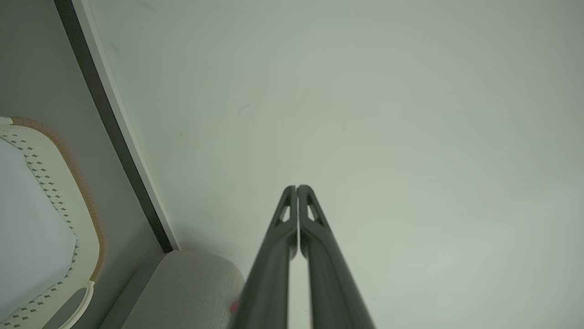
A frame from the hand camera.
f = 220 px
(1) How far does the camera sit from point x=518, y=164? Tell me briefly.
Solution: Estimated at 58.8 cm.
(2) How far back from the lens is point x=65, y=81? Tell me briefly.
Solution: Maybe 45.6 cm.
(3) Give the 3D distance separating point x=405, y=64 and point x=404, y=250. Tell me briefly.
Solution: I'd say 61.4 cm.
